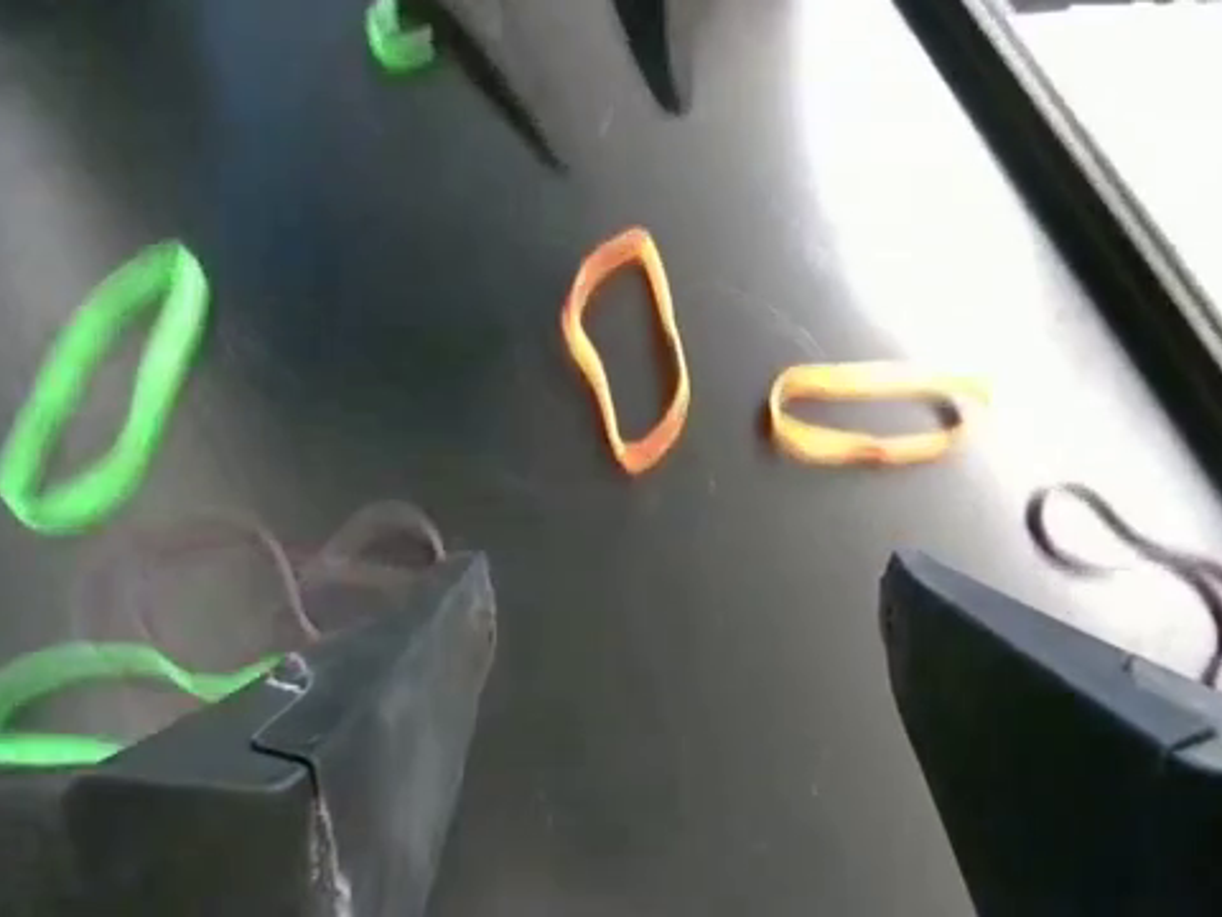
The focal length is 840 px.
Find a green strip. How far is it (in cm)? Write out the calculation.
Pixel: (159, 278)
Endpoints: (39, 531), (177, 244)
Size in pixels = √((177 - 39)² + (531 - 244)²) = 318 px
Real size ≈ 8.4 cm
Depth = focal length × real size / size in pixels = 840 × 8.4 / 318 = 22.2 cm
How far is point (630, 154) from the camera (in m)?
0.287
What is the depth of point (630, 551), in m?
0.230
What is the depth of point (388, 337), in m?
0.236
